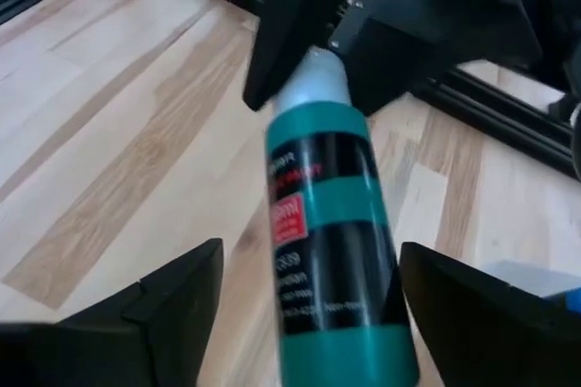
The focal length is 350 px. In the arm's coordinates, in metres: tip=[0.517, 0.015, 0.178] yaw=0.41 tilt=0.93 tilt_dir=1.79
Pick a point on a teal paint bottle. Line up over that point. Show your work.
Teal paint bottle: pixel (346, 348)
Spot straight below the gripper: (315, 255)
Error right in the image ~ -0.002 m
Error up in the image ~ -0.031 m
Image right, in the arm's axes = (cos(yaw), sin(yaw)) = (cos(0.41), sin(0.41)) = (0.917, 0.399)
Image up, in the arm's axes = (-sin(yaw), cos(yaw)) = (-0.399, 0.917)
Move = error right * image right + error up * image up = -0.002 * (0.917, 0.399) + (-0.031) * (-0.399, 0.917) = (0.011, -0.029) m
New position = tip + move = (0.517, 0.015) + (0.011, -0.029) = (0.528, -0.014) m
Length of the move = sqrt(0.011**2 + (-0.029)**2) = 0.031 m
Already lined up (within 0.02 m)? 0.031 >= 0.02, so no
